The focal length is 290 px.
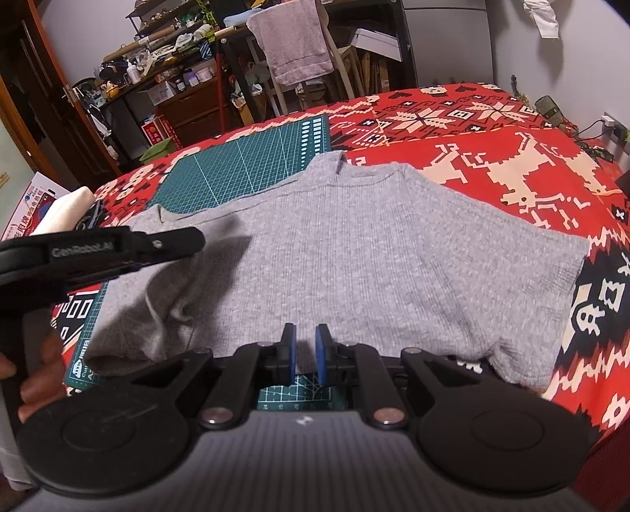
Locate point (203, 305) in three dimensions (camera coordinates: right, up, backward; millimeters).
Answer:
(-78, -36, -218)

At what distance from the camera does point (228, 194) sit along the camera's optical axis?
344 millimetres

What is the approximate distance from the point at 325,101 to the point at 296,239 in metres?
1.577

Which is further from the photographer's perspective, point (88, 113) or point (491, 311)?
point (88, 113)

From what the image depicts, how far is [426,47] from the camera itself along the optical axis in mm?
1094

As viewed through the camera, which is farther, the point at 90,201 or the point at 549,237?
the point at 90,201

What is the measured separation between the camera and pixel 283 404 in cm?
15.6

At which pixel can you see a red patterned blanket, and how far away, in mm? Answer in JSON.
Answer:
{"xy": [512, 158], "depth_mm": 236}

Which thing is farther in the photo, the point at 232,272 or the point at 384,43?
the point at 384,43

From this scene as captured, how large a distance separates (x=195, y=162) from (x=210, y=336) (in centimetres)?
36.2

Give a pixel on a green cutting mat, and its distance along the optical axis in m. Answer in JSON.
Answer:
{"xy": [236, 166], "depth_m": 0.394}

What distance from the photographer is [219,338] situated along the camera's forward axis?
196 millimetres

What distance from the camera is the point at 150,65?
132.9cm

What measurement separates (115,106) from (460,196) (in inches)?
100.74

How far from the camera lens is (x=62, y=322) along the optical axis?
0.935 feet

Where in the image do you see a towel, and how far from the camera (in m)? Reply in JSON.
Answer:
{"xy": [291, 43], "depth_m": 0.924}

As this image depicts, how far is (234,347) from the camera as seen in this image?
18.7 centimetres

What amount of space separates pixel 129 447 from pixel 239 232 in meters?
0.227

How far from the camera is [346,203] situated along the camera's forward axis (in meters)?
0.251

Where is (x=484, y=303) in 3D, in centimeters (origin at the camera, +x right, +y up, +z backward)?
(11.0, -2.7, -15.2)
